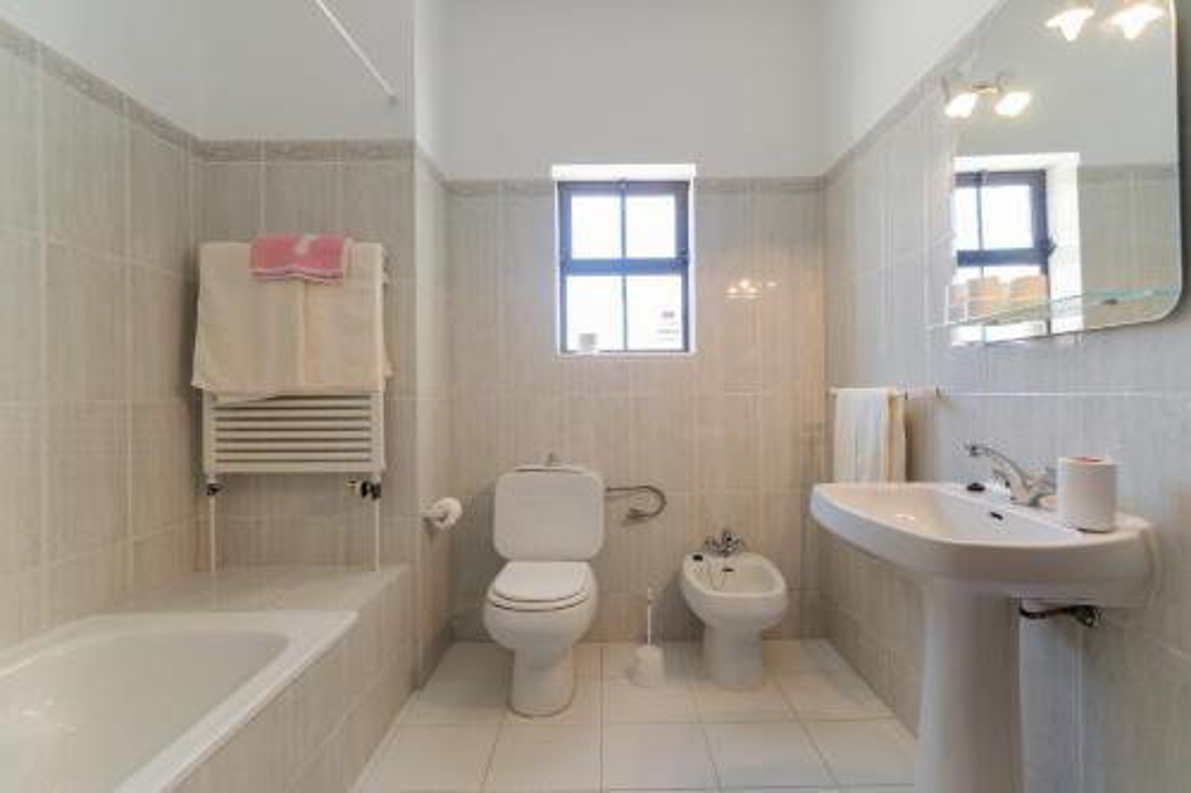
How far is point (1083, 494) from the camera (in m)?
1.071
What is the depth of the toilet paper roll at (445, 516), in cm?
226.2
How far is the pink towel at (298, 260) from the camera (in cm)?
203.3
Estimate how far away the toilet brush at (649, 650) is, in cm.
219.3
